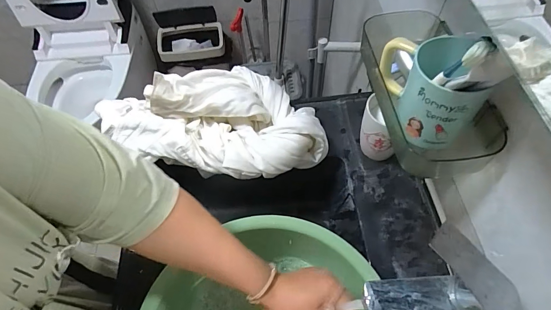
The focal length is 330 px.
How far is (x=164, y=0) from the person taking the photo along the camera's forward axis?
1.535 meters

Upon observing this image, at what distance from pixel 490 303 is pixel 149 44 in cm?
169.0

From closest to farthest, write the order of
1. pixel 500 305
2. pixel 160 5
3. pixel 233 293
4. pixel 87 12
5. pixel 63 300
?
pixel 500 305, pixel 63 300, pixel 233 293, pixel 87 12, pixel 160 5

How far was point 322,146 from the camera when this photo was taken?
538 millimetres

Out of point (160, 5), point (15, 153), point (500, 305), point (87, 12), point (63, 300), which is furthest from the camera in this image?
point (160, 5)

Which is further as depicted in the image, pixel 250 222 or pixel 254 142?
pixel 254 142

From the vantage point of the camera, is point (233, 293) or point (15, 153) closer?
point (15, 153)

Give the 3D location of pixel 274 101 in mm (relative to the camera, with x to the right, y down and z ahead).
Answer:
(-1, -93, 575)

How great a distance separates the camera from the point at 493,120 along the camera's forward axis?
14.83 inches

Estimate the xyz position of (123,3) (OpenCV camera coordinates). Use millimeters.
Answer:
(-633, -631, 1380)

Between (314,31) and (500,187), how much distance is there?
0.935 meters

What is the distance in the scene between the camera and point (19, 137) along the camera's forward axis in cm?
23.4

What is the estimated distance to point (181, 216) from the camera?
36.0cm

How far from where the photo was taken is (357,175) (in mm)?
570

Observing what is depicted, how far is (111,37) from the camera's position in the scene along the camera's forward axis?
4.585 ft

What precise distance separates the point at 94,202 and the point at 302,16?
102.5 centimetres

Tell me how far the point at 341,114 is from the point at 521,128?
1.100 feet

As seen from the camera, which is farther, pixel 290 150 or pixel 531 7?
pixel 531 7

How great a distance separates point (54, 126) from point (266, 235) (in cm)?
37.8

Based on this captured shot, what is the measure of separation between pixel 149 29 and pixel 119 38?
216 mm

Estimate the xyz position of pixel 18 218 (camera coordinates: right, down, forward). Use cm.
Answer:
(-19.3, 4.8, 25.0)

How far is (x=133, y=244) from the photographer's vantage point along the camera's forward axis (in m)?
0.345

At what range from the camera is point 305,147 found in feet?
1.669
